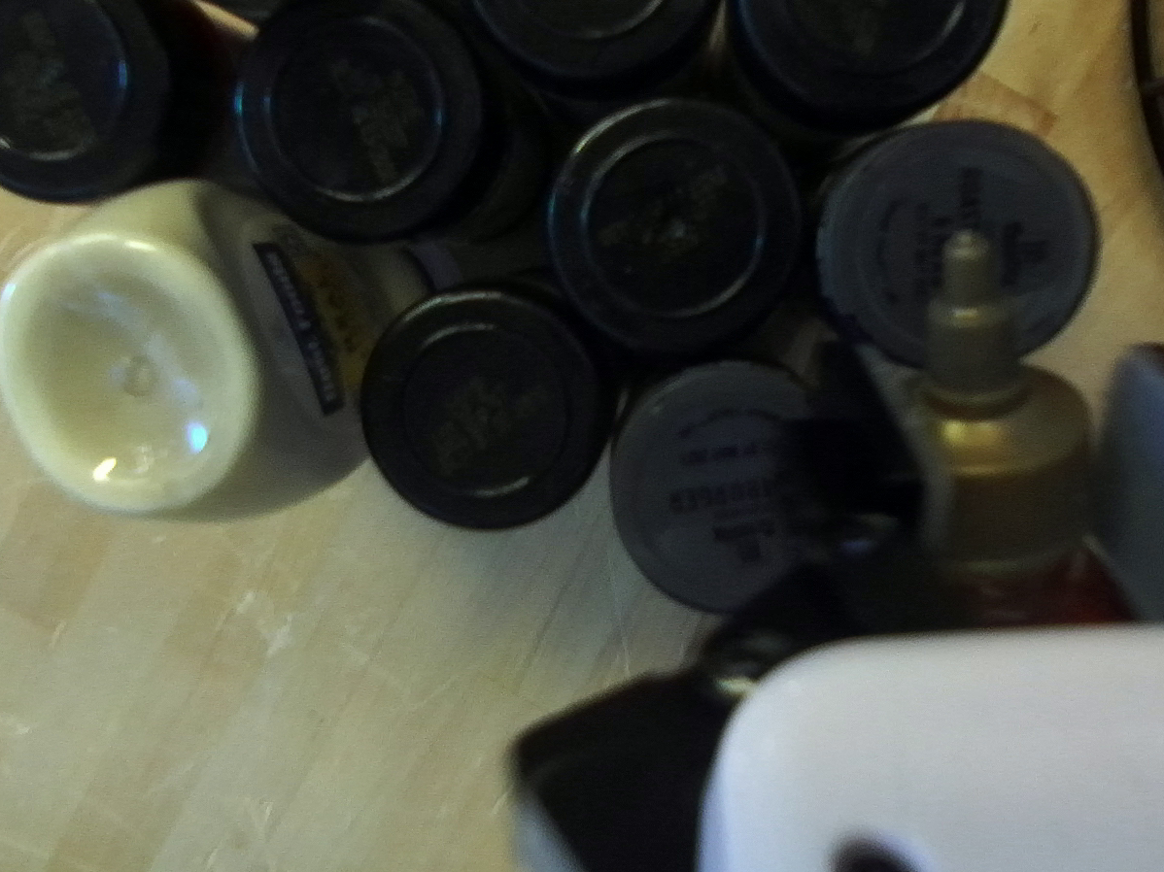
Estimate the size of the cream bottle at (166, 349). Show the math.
Physical size ≈ 6.0 cm
Endpoints: (2, 292), (358, 417)
Apparent size = √((358 − 2)² + (417 − 292)²) = 377 px
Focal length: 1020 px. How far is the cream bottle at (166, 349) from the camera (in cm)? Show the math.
Distance from the camera = focal length × physical size ÷ apparent size = 1020 × 6.0 ÷ 377 = 16.2 cm
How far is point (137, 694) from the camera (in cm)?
30.7
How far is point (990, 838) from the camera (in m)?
0.073
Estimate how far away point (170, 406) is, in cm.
15.2
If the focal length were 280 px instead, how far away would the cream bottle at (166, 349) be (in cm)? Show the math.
Distance from the camera = focal length × physical size ÷ apparent size = 280 × 6.0 ÷ 377 = 4.5 cm
